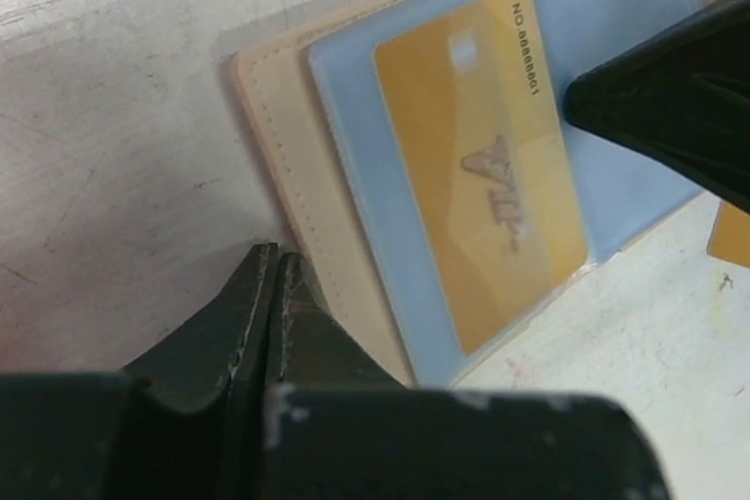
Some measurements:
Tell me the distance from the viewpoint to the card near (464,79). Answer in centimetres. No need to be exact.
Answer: 16 cm
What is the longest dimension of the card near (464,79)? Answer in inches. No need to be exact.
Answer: 3 in
